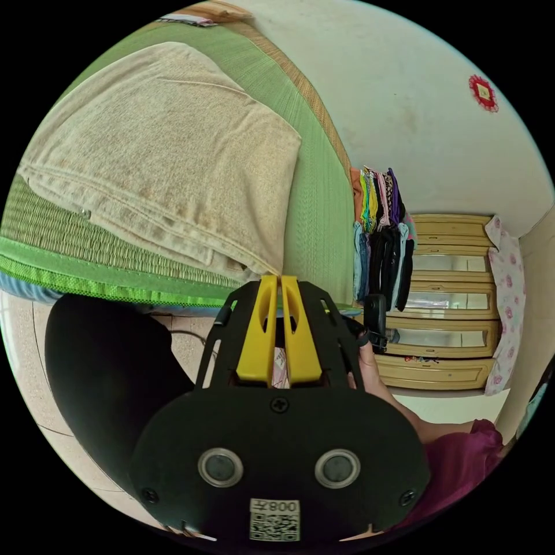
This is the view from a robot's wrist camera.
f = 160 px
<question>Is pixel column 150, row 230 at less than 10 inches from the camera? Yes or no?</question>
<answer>yes</answer>
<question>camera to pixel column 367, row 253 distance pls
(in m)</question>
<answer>About 1.241 metres.</answer>
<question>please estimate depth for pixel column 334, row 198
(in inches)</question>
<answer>33.3 inches, roughly.</answer>
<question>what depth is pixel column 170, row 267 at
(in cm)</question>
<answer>The depth is 20.0 centimetres.</answer>
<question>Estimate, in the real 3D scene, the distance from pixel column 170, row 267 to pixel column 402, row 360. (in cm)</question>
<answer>It's about 327.8 centimetres.</answer>
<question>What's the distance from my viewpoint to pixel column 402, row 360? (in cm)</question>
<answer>It's roughly 217.0 centimetres from the lens.</answer>
